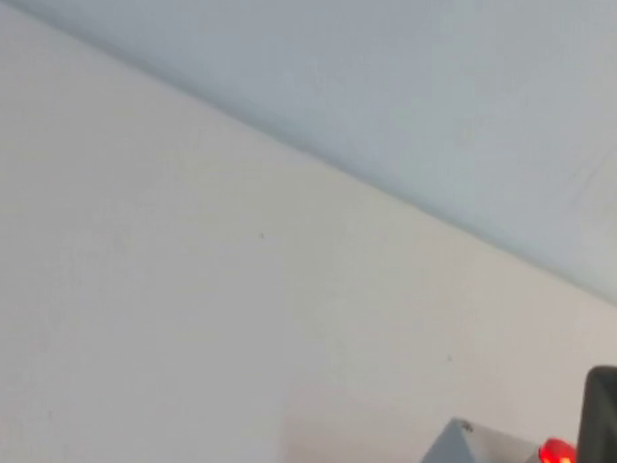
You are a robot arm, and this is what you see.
The spot at (491, 371) is at a depth of 22.6 inches.
The direct distance between the spot at (160, 426) and the spot at (491, 371) works out to 11.3 inches.
Of the spot at (241, 224) and the spot at (11, 457), the camera is farther from the spot at (241, 224).
